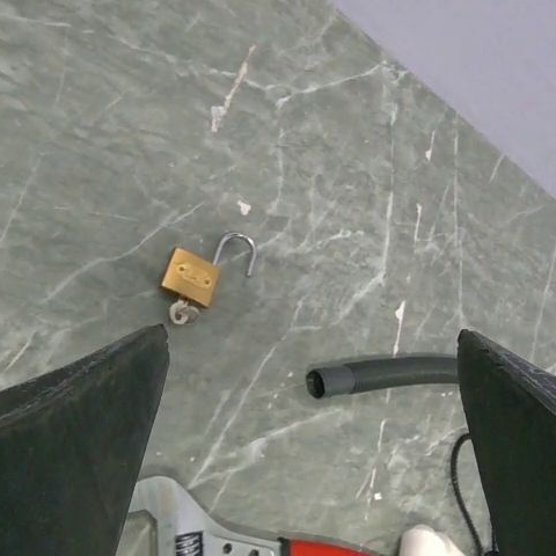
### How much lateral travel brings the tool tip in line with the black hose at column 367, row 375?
Right: 3.5 centimeters.

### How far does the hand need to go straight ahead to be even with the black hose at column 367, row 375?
11.7 centimeters.

